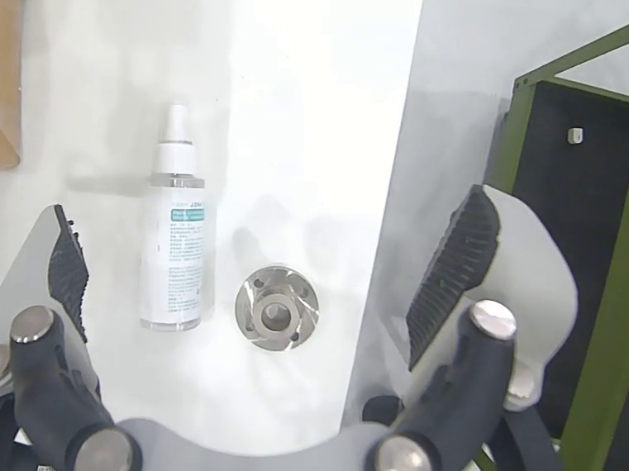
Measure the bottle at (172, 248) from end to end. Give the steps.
Actual size ≈ 14.4 cm
Edges: (169, 331), (178, 104)
Size in pixels = √((178 - 169)² + (331 - 104)²) = 227 px
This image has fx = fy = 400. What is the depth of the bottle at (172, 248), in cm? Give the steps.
Distance = focal length × actual size / size in pixels = 400 × 14.4 / 227 = 25.4 cm
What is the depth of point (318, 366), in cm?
27.1
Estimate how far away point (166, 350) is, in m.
0.279
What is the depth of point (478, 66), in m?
0.841
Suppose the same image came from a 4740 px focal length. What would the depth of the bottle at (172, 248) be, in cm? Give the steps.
Distance = focal length × actual size / size in pixels = 4740 × 14.4 / 227 = 300.7 cm
